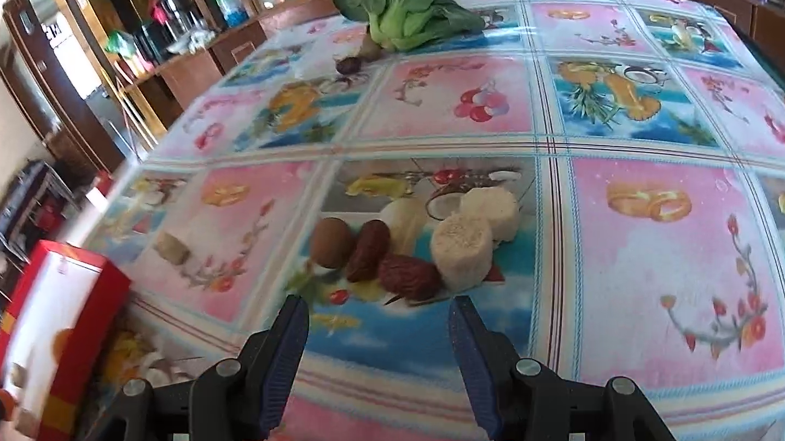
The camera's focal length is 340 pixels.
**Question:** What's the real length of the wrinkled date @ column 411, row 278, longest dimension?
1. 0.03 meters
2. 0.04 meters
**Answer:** 1. 0.03 meters

